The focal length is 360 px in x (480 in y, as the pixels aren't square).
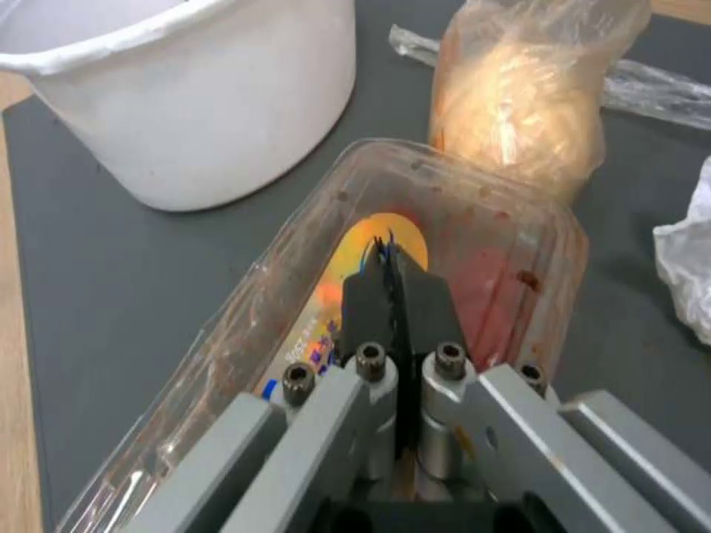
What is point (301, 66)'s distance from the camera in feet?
0.65

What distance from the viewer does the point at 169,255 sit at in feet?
0.68

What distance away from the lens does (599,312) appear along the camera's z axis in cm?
14.3

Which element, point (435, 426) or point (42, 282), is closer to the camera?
point (435, 426)

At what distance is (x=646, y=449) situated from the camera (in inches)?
2.44

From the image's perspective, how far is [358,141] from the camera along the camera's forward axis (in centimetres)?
21.6

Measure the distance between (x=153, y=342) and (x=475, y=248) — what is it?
158 millimetres

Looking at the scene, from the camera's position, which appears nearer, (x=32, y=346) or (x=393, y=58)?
(x=32, y=346)

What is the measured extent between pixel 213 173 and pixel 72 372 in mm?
105

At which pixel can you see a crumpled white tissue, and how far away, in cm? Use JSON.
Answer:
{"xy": [689, 267], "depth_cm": 11.8}

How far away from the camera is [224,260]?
195 millimetres

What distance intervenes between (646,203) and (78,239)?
0.32m

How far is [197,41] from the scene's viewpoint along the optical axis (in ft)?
0.50

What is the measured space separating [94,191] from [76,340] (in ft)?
0.34

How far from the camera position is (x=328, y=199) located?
0.19 m

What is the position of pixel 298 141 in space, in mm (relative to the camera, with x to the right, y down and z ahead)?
(-36, -57, 221)

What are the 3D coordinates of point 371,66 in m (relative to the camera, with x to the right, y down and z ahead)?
(0.011, -0.112, 0.270)

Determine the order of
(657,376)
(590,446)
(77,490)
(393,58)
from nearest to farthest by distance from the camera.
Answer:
1. (590,446)
2. (657,376)
3. (77,490)
4. (393,58)
